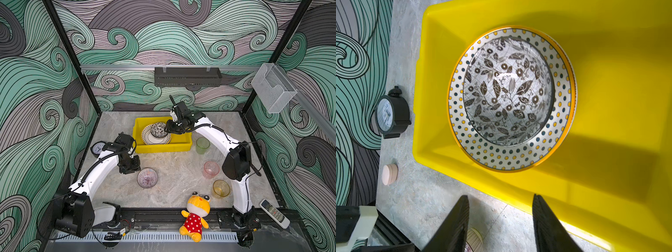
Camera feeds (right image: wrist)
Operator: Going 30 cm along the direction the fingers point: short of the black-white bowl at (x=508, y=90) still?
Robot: Nope
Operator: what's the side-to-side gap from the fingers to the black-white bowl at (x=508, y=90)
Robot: Right 15 mm
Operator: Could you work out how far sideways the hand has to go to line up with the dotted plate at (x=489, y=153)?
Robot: Left 16 mm
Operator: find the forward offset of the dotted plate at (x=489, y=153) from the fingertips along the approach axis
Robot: ~135 mm
